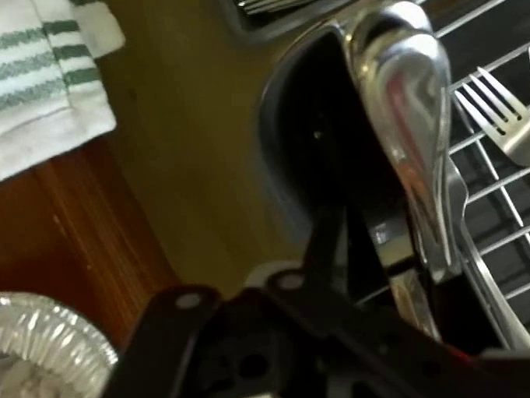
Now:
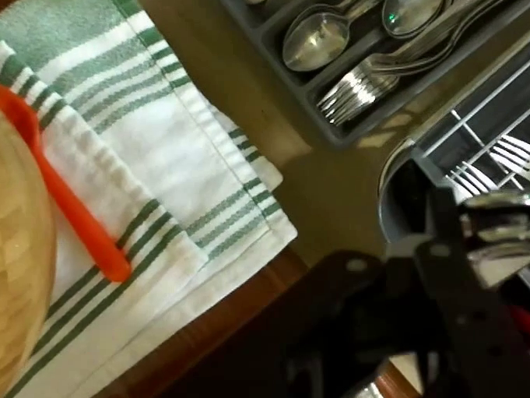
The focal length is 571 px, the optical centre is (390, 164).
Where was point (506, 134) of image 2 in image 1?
[487, 71]
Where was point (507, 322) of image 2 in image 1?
on the gripper
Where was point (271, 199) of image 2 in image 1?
[86, 61]
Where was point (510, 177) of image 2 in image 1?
[475, 140]
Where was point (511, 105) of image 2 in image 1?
[504, 37]
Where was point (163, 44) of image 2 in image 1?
out of view
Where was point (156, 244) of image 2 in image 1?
out of view
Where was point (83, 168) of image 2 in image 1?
out of view
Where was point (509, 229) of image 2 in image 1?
moved
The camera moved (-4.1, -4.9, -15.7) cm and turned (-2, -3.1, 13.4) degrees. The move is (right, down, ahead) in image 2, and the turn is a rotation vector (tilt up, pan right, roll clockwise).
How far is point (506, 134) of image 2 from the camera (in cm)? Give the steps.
In image 1: (487, 71)
Lens distortion: small
Without the rotation = (487, 71) rotated by (2, 3.1, -13.4) degrees = (493, 26)
Shift in y = 26 − 134 = -108 px
Pixels from centre = 26 − 164 = -138 px
Depth = (focal length × move down − pixels from centre × move ahead) / shift = (571 × (-4.9) − (-138) × (-15.7)) / (-108) = (-2797.9 − 2166.6) / (-108) = -4964.5 / (-108) = 46.0 cm
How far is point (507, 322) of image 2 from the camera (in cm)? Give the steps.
In image 1: it moves with the camera, so can't triangulate
Depth by eye ≈ 9.4 cm
